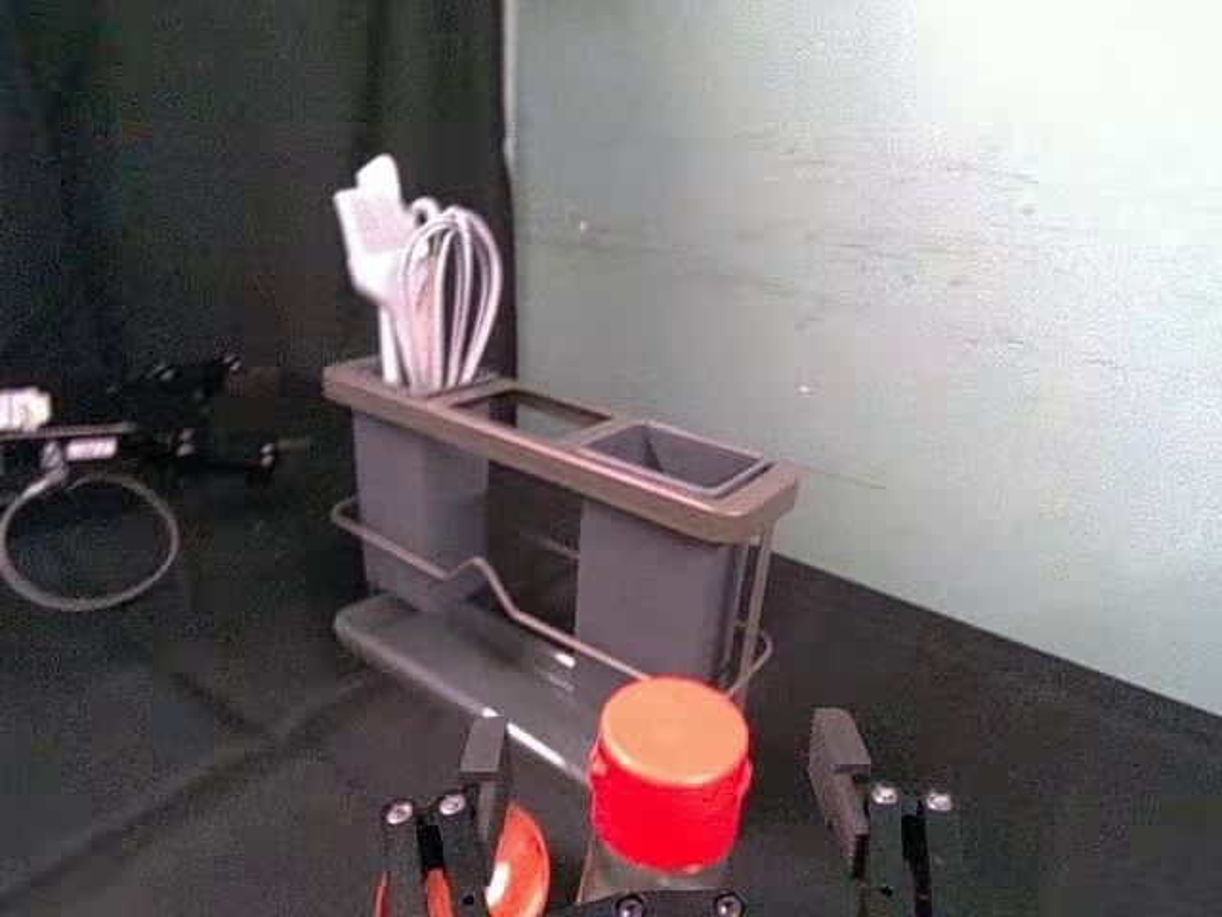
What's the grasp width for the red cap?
1.2in
